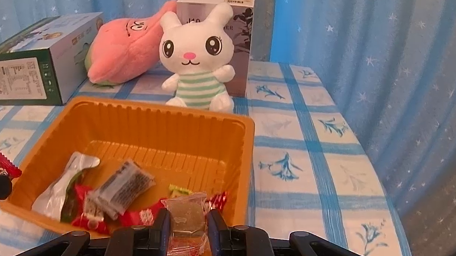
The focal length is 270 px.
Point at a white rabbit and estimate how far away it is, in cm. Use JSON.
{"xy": [196, 51], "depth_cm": 40.2}
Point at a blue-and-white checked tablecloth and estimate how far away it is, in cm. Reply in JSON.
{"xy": [309, 153], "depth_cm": 40.5}
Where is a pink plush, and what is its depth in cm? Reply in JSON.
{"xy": [127, 51], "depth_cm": 49.9}
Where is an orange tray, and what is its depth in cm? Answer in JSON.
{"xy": [130, 120], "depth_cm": 39.2}
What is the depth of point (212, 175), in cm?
37.3
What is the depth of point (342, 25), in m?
0.546
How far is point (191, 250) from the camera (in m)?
0.135
